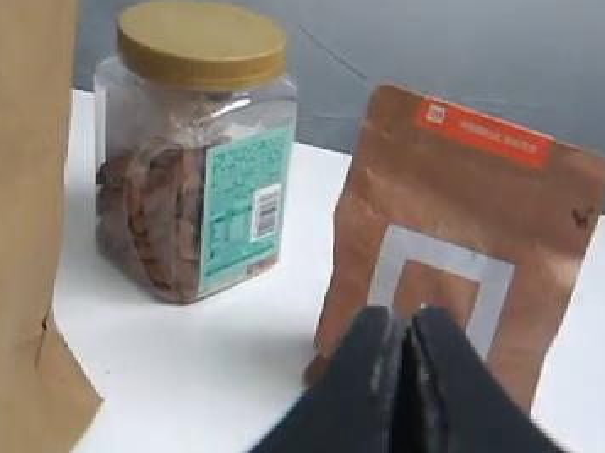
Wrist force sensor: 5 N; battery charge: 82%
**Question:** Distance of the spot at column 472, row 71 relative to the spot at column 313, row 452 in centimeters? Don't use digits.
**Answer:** ninety centimetres

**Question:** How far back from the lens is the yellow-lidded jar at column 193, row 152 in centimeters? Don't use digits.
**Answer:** forty-nine centimetres

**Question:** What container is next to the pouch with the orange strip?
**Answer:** Jar

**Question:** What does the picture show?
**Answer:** A clear jar of brown pieces with a yellowish lid and a green label stands on a white surface near a brown pouch with an orange strip, with dark gripper fingers in front and a tan object at the left edge.

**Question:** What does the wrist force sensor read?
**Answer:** The wrist force sensor reads 5 N.

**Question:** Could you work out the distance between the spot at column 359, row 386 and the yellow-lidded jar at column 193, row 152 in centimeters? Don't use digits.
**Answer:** forty-one centimetres

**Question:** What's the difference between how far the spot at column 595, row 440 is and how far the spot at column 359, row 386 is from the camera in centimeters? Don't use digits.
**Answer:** thirty-nine centimetres

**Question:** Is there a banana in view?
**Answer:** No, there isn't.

